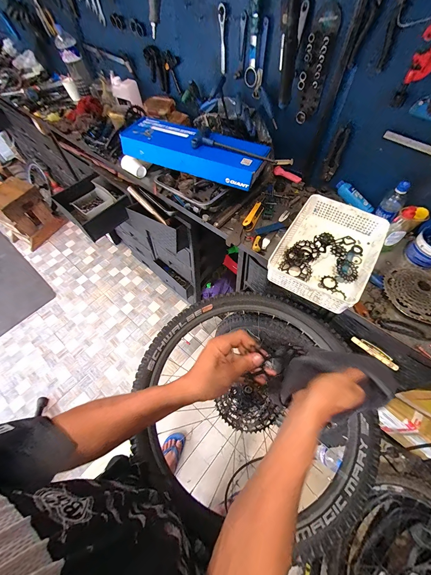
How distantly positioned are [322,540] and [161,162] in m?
1.146

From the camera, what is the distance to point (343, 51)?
2.090ft

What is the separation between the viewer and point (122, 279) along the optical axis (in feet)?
5.804

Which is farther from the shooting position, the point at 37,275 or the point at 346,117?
the point at 37,275

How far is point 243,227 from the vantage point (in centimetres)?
85.2

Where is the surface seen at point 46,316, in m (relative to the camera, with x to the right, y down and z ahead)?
(-1.135, 0.192, 1.621)

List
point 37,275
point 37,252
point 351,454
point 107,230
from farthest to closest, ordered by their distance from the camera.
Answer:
1. point 37,252
2. point 37,275
3. point 107,230
4. point 351,454

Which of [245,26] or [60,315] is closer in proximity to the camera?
[245,26]

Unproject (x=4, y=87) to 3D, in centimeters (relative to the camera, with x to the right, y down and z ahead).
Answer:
(-129.0, -122.5, 147.6)

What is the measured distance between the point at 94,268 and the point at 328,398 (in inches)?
73.24

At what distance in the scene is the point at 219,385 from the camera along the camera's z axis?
0.347m

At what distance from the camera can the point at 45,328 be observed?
1.582 meters

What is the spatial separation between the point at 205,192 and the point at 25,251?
182.2 cm

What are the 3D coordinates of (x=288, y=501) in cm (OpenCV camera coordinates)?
(9.6, 28.2, 31.8)

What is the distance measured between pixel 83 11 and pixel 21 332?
1745mm

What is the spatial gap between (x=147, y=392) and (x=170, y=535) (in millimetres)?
200

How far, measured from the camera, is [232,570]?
11.40 inches

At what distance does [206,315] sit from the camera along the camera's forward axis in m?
0.853

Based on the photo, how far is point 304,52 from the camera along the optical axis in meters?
0.683

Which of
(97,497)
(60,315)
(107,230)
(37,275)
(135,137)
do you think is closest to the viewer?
(97,497)

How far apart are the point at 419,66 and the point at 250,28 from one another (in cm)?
48.1

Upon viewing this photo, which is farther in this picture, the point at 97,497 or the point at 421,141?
the point at 421,141

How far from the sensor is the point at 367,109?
67.5 centimetres
